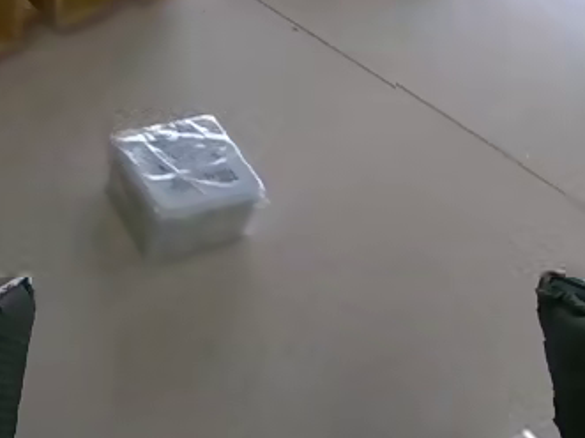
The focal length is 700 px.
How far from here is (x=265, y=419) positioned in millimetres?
199

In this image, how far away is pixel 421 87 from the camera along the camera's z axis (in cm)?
33.6

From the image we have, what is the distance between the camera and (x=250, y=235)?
242 millimetres

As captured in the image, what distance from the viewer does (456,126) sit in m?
0.324

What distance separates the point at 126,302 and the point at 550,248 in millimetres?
171

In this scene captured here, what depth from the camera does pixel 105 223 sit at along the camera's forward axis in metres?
0.230

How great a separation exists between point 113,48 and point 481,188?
16.4 cm

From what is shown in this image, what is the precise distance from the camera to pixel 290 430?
0.199 metres

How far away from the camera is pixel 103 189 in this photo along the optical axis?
23.9cm

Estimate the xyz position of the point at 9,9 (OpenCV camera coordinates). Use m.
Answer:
(-0.102, -0.075, 0.245)

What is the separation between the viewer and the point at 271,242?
9.59 inches

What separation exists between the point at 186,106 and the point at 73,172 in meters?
0.059

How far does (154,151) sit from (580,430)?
168mm

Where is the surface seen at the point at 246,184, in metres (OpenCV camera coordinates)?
(-0.015, -0.011, 0.229)

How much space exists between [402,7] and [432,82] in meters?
0.063

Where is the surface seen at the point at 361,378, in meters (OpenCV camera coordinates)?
(0.021, 0.050, 0.218)

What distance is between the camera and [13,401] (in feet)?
0.287
